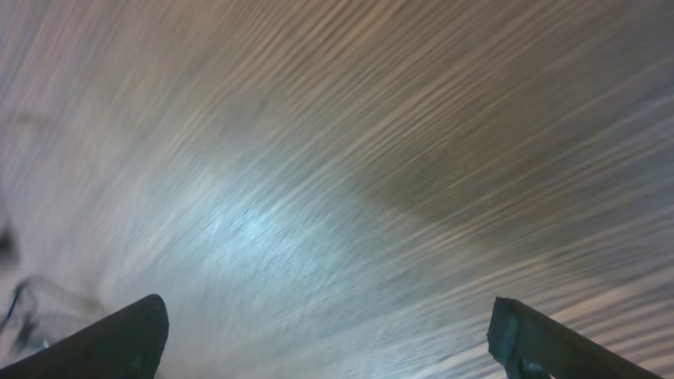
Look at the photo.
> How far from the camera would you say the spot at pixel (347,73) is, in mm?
Roughly 135 mm
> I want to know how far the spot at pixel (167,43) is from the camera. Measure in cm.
Roughly 16.8 cm
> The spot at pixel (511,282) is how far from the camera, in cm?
Roughly 12.4 cm
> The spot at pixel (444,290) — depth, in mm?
Roughly 134 mm
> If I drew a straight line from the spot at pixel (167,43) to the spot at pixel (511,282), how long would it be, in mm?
Roughly 186 mm
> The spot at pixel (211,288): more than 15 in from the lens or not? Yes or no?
No
